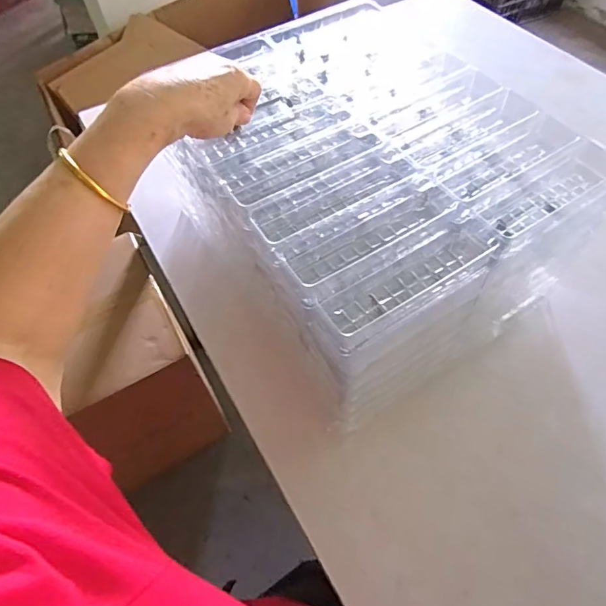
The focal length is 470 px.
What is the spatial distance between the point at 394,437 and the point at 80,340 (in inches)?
25.19

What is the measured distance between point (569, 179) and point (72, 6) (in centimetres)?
245.9

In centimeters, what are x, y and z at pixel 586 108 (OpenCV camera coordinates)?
(51.6, -35.4, 80.2)

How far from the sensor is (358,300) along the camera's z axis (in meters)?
0.40

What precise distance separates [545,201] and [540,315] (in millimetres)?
189

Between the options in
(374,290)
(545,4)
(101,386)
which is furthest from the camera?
(545,4)

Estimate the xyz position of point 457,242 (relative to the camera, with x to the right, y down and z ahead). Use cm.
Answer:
(14.2, -5.7, 41.9)

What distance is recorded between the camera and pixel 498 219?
1.441 ft

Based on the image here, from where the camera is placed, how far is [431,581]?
1.509 ft

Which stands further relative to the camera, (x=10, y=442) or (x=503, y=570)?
(x=503, y=570)

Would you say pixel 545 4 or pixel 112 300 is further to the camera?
pixel 545 4

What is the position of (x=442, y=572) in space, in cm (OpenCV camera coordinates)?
(13.2, 25.3, 46.2)

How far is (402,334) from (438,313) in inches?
1.85

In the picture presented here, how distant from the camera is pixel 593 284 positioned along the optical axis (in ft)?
2.04

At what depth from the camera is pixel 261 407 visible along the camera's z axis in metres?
0.56

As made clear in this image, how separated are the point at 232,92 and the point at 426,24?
0.76 meters

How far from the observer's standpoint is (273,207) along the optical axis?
45.7 cm

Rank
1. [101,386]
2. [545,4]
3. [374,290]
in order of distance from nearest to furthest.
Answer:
1. [374,290]
2. [101,386]
3. [545,4]

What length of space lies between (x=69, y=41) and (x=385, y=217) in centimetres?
242.3

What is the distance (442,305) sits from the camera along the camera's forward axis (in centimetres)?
52.5

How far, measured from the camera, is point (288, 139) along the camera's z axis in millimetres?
505

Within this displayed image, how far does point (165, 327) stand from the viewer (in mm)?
920

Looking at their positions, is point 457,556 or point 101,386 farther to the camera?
point 101,386
